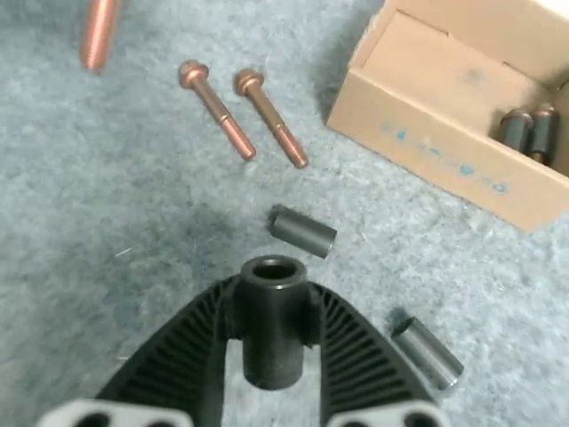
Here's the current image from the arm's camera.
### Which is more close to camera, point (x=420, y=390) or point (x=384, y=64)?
point (x=420, y=390)

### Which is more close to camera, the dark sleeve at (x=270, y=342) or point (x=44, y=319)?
the dark sleeve at (x=270, y=342)

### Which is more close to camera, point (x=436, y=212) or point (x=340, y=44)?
point (x=436, y=212)

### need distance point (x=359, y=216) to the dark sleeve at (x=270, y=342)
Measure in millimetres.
143 mm

